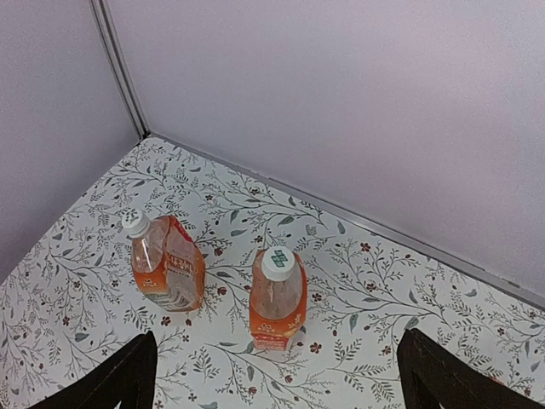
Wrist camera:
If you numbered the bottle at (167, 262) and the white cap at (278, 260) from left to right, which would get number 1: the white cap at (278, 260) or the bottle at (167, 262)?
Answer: The bottle
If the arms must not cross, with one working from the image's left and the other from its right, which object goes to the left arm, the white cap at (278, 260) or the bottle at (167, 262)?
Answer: The bottle
